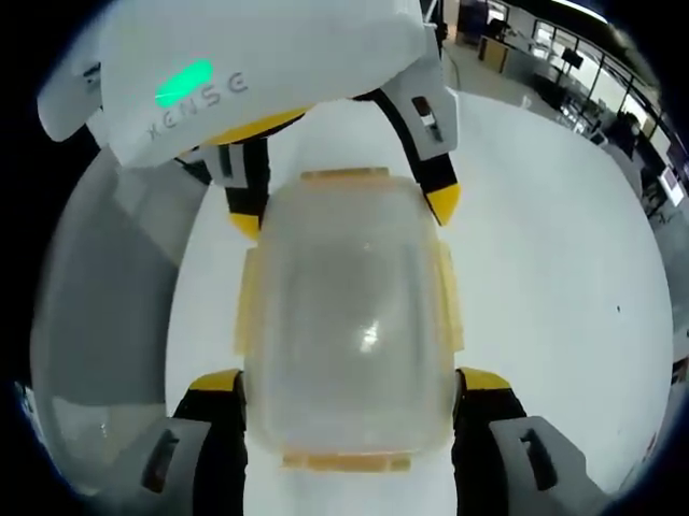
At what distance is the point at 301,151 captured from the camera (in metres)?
0.272

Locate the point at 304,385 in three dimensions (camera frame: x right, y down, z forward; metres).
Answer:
(-0.018, 0.050, 0.084)

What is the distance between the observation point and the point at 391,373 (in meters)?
0.085

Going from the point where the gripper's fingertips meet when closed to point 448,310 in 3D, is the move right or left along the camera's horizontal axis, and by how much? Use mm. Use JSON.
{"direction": "right", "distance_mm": 36}

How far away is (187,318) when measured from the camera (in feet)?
0.617

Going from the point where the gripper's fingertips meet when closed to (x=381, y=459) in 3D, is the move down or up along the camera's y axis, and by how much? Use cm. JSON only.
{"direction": "down", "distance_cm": 2.8}

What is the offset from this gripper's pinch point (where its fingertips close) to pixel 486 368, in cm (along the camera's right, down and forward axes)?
(10.6, 3.3, 2.6)

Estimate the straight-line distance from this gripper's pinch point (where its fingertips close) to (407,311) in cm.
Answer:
4.9

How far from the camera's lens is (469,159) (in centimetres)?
25.2

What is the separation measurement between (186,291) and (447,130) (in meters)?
0.263

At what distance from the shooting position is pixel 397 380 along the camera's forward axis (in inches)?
3.31

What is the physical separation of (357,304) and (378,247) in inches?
1.15

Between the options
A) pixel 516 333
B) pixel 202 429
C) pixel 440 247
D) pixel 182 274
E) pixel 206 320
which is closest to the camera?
pixel 202 429

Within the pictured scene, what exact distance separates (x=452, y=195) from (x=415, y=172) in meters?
0.027

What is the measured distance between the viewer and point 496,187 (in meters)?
0.231

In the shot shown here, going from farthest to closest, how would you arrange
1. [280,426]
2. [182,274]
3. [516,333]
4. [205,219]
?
[205,219] → [182,274] → [516,333] → [280,426]

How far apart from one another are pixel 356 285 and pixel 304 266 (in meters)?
0.026

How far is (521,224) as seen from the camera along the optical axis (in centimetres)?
20.8

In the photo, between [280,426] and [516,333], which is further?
[516,333]

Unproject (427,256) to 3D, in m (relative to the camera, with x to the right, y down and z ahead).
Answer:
(0.039, -0.004, 0.108)

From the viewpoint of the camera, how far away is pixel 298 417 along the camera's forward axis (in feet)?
0.255

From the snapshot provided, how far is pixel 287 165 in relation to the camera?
0.858ft

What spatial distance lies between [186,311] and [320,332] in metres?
0.186

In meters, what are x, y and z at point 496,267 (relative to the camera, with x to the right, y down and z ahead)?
(0.146, 0.002, 0.189)

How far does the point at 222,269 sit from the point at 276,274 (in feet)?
0.452

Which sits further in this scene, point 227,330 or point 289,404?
point 227,330
